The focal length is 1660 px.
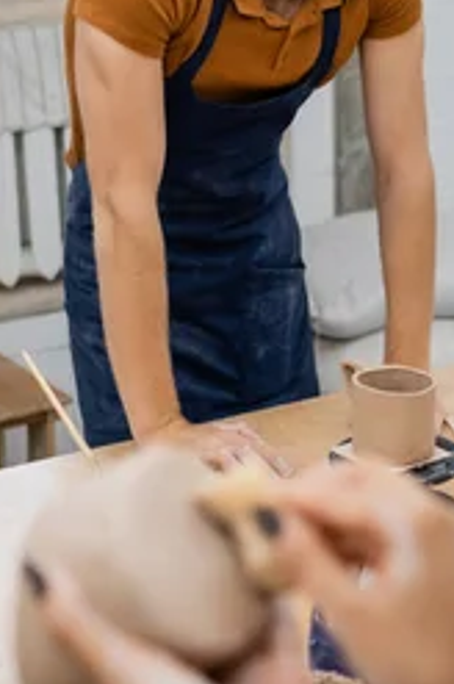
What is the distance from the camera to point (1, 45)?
3.66 meters

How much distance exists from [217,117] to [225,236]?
0.21m

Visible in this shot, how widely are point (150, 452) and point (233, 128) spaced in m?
1.35

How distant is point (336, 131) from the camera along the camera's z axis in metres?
4.11

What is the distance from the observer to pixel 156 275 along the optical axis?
6.95 feet

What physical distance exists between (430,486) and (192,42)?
690 mm

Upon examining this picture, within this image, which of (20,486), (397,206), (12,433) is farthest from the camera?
(12,433)

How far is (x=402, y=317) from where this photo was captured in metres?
2.40

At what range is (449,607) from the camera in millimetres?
909

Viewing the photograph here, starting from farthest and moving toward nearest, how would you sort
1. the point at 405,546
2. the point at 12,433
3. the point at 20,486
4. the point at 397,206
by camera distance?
the point at 12,433, the point at 397,206, the point at 20,486, the point at 405,546

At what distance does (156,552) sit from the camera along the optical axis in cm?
94

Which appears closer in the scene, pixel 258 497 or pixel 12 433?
pixel 258 497

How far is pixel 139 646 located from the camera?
87 centimetres

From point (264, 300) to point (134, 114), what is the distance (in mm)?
484

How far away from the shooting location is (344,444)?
2.06 meters

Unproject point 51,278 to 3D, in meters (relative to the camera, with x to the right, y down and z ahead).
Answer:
(-0.41, -0.15, 3.91)

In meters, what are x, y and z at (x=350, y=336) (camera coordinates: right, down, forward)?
(0.27, -0.01, 3.67)

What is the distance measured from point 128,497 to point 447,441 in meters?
1.09

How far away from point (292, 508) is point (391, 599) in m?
0.07

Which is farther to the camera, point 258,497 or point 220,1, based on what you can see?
point 220,1

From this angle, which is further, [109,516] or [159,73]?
[159,73]

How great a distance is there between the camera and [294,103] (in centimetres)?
238

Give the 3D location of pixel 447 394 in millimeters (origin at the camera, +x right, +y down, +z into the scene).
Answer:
(307, 74, 2305)
